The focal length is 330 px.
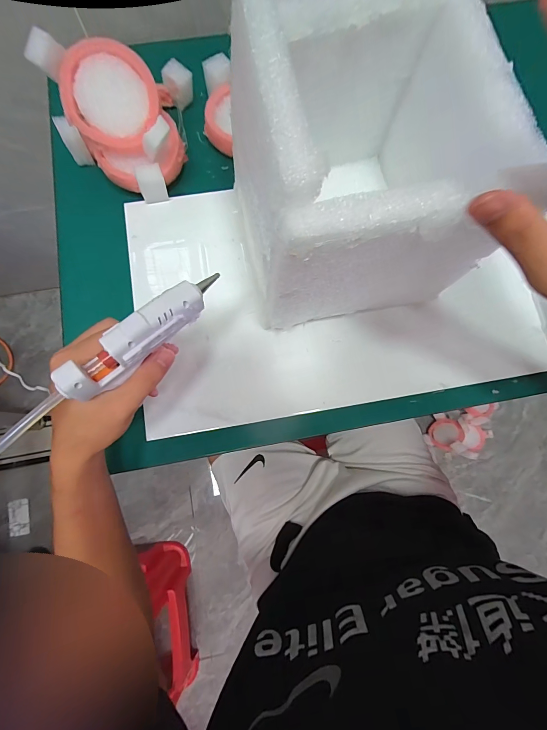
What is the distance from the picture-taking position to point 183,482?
110.0 centimetres

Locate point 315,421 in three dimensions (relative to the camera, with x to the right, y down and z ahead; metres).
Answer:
(0.049, 0.066, 0.391)

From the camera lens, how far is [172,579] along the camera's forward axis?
0.968m

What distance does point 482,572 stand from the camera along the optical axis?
0.904 ft

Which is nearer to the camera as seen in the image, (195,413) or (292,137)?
(292,137)

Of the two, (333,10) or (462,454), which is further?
(462,454)

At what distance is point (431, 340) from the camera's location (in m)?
0.411

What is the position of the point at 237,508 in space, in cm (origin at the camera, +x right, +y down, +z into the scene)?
(-5.5, 22.0, 50.8)

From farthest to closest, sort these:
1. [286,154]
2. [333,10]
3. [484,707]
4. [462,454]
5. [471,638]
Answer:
[462,454] → [484,707] → [333,10] → [471,638] → [286,154]

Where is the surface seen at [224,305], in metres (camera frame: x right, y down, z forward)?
(-0.058, -0.070, 0.394)

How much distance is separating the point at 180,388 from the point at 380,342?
244 mm

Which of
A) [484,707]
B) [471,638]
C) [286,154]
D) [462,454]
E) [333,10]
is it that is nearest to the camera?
[286,154]

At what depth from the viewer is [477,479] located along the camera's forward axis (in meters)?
1.153

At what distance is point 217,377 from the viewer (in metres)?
0.383

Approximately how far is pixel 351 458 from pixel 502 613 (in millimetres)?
323

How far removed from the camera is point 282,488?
508 mm

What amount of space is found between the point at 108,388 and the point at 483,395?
0.406 metres

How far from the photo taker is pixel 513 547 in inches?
45.91

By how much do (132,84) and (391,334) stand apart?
0.401 meters

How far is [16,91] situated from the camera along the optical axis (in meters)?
0.544

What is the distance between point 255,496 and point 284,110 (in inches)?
18.34

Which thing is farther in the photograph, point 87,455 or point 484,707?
point 484,707

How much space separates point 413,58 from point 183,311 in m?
0.315
